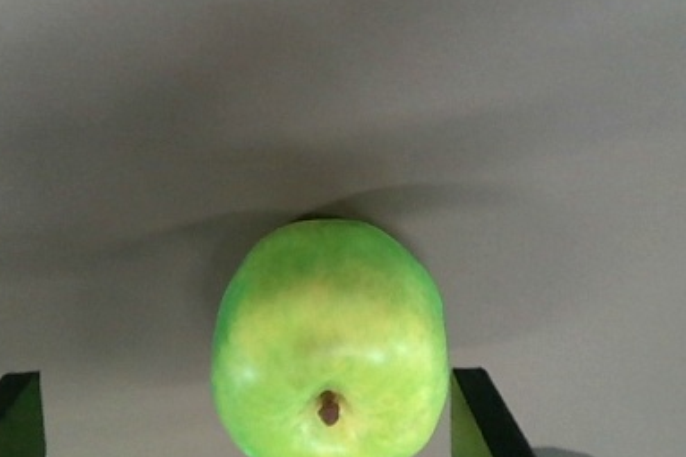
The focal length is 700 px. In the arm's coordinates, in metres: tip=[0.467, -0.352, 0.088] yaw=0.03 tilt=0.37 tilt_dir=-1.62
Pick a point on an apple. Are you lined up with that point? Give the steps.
Apple: pixel (330, 341)
Spot straight below the gripper: (266, 176)
Offset right in the picture ≈ 0.020 m
Offset up in the picture ≈ -0.019 m
Picture right, in the arm's axes = (cos(yaw), sin(yaw)) = (cos(0.03), sin(0.03)) = (1.000, 0.030)
Picture up, in the arm's axes = (-sin(yaw), cos(yaw)) = (-0.030, 1.000)
Move = offset right · picture right + offset up · picture up = 0.020 · (1.000, 0.030) + (-0.019) · (-0.030, 1.000) = (0.021, -0.018) m
Target = tip + move = (0.467, -0.352) + (0.021, -0.018) = (0.488, -0.370) m
Length of the move = √(0.021² + (-0.018)²) = 0.028 m
Lined up (within 0.02 m)? 0.028 ≥ 0.02, so no
